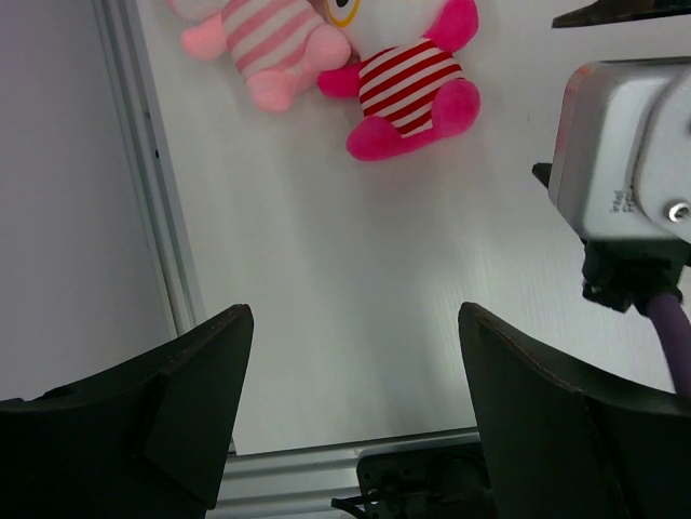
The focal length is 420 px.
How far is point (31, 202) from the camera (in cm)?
36.2
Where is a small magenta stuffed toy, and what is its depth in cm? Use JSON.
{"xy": [418, 100], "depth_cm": 33.3}
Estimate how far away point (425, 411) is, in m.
0.408
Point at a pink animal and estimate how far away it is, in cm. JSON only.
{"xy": [279, 42], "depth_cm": 34.0}
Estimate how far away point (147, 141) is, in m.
0.460
